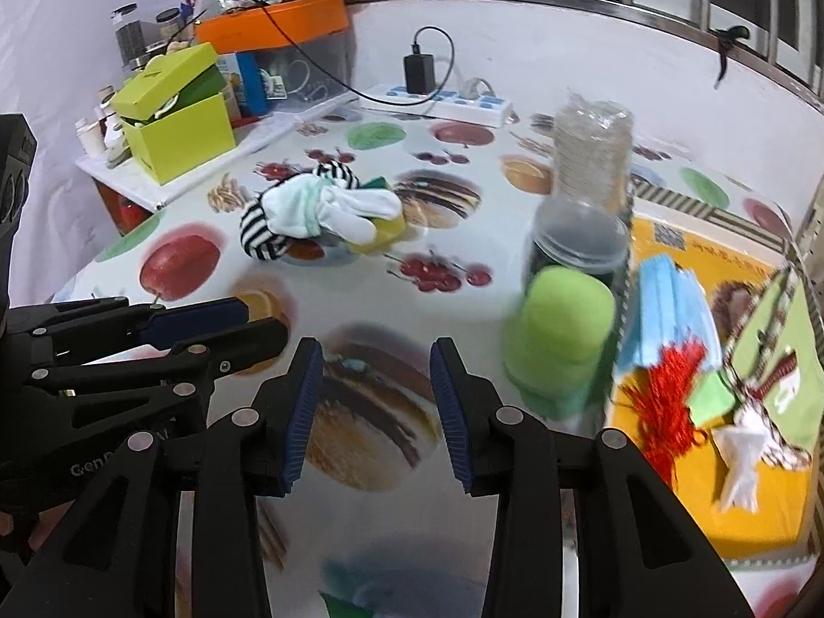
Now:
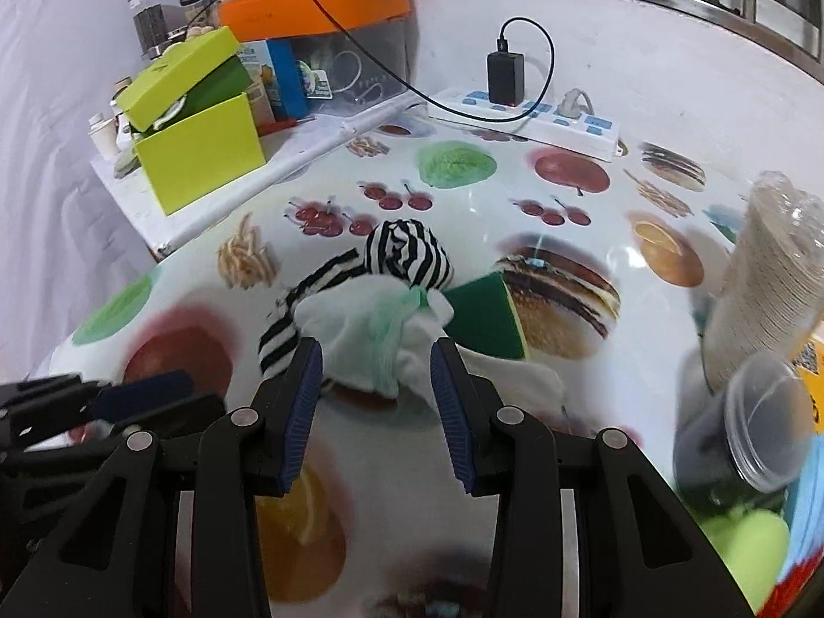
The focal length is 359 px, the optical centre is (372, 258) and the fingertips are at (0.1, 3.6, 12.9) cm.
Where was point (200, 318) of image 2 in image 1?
[197, 230]
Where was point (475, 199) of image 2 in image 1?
[385, 154]
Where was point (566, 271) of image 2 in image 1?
[442, 187]
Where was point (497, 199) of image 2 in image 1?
[401, 153]
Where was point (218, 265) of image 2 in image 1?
[208, 201]
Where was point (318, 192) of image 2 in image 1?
[276, 157]
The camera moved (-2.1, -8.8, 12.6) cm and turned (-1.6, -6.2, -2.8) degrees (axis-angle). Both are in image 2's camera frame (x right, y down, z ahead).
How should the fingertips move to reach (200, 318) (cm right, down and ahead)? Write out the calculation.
Same point in image 1: (197, 230)
Lens distortion: too large to triangulate
Estimated depth ≈ 23.0 cm
Right of the camera ≈ -12.1 cm
Down from the camera ≈ 4.2 cm
Offset = (right, down, depth) − fingertips = (-12.1, 4.2, 23.0) − (0.1, 3.6, 12.9) = (-12.2, 0.6, 10.1) cm
Between the fingers? no
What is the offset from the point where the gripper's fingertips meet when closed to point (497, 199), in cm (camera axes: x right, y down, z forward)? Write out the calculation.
Same point in image 1: (401, 153)
Lens distortion: small
Corrected for the turn = (401, 153) rotated by (1.6, 6.2, 2.8) degrees = (447, 143)
Shift in y = 143 − 199 = -56 px
Pixels from centre = 143 − 258 = -115 px
Depth = (focal length × move down − pixels from centre × move ahead) / shift = (359 × (-8.8) − (-115) × 12.6) / (-56) = (-3159.2 − (-1449)) / (-56) = -1710.2 / (-56) = 30.5 cm
Right of the camera ≈ 11.2 cm
Down from the camera ≈ -5.3 cm
Offset = (right, down, depth) − fingertips = (11.2, -5.3, 30.5) − (0.1, 3.6, 12.9) = (11.1, -8.9, 17.6) cm
Between the fingers? no
